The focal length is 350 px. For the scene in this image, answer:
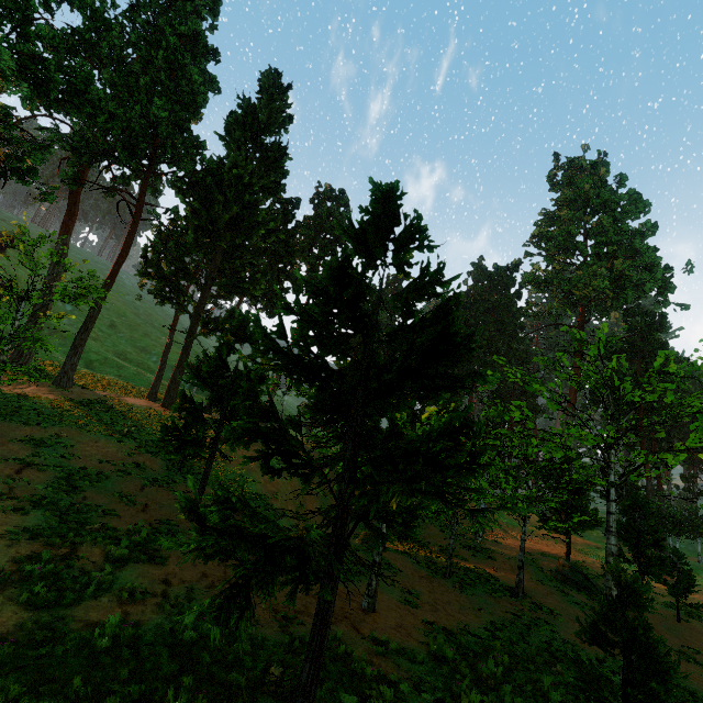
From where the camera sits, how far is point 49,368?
1104 inches

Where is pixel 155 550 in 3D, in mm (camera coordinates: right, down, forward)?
(-5957, 6057, 10680)

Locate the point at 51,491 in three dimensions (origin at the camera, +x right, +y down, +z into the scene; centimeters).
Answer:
(-1093, 510, 1279)

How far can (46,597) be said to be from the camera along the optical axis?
7.04 meters

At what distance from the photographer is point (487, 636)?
40.3ft

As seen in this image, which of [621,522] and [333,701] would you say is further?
[621,522]

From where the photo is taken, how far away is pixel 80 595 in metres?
7.50

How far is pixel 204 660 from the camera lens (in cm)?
613

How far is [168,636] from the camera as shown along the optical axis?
6707 mm

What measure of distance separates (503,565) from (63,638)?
22442mm

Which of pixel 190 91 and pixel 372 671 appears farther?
pixel 190 91

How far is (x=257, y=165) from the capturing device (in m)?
32.0

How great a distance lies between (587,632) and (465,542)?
20.6 meters

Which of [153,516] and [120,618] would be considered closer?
[120,618]

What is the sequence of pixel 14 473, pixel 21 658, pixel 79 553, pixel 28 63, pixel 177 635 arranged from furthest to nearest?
pixel 28 63, pixel 14 473, pixel 79 553, pixel 177 635, pixel 21 658

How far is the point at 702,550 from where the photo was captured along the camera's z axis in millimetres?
54406

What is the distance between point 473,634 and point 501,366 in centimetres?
4673

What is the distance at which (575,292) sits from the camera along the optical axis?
45.0 metres

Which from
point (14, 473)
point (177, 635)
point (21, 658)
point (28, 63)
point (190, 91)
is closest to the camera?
point (21, 658)

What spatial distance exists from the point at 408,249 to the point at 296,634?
8.54 m

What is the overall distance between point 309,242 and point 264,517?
39563mm

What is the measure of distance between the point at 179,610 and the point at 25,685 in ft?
9.52

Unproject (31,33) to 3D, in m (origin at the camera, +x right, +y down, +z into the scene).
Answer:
(-16.72, -16.61, 18.36)
